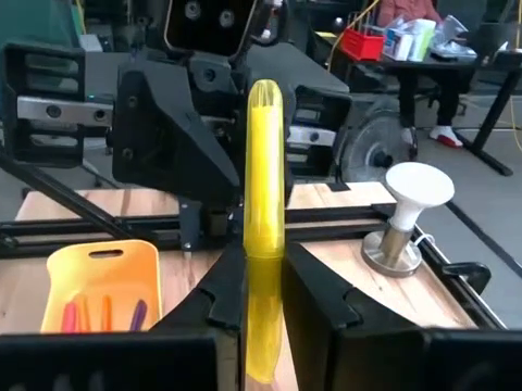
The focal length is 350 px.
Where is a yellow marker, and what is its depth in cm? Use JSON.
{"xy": [263, 210], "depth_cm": 9.6}
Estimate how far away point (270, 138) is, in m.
0.096
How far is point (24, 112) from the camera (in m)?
0.160
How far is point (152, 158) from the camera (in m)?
0.164
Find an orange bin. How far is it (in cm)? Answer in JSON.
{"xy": [103, 273], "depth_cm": 51.5}
